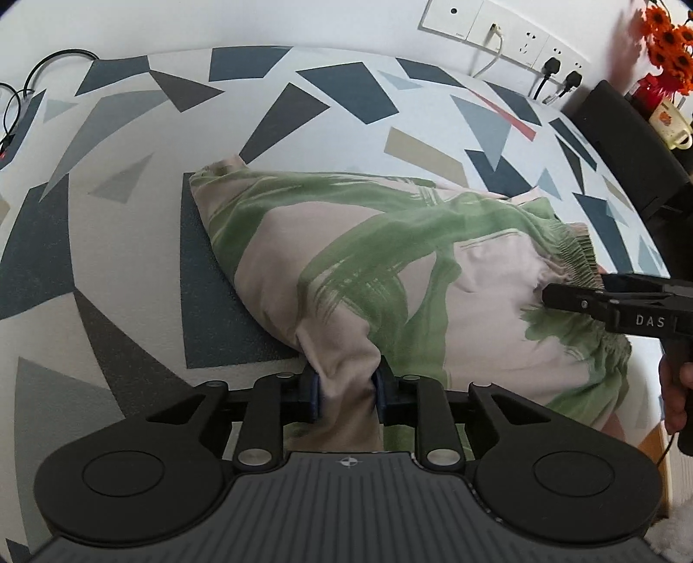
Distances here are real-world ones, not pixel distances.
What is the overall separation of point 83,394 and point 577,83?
88.2cm

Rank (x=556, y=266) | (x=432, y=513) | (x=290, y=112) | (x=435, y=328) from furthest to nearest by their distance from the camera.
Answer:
(x=290, y=112) → (x=556, y=266) → (x=435, y=328) → (x=432, y=513)

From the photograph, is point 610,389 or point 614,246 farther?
point 614,246

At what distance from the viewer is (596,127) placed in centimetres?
48.7

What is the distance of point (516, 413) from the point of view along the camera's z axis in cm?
7.8

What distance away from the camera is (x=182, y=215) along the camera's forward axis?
196 millimetres

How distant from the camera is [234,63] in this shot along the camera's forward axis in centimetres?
30.7

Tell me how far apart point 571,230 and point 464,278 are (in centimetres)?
12.9

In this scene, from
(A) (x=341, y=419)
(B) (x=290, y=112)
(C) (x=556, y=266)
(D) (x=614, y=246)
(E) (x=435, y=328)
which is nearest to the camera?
(A) (x=341, y=419)

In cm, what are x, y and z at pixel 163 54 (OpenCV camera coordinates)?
(-25.3, -31.4, 29.9)

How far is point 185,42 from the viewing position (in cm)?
30.6

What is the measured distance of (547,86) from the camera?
491 millimetres

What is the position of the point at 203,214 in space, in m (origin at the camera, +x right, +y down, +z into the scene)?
(-0.093, -0.044, 0.188)

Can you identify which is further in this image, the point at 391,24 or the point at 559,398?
the point at 391,24

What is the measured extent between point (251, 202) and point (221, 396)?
111 millimetres

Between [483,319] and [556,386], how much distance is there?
0.234ft

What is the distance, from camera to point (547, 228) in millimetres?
225

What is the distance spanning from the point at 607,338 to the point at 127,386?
1.071ft

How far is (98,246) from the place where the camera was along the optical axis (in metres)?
0.169

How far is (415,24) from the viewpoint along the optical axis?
1.200ft

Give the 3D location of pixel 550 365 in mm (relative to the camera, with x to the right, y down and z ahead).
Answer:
(135, 55, 181)

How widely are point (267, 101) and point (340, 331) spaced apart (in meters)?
0.262
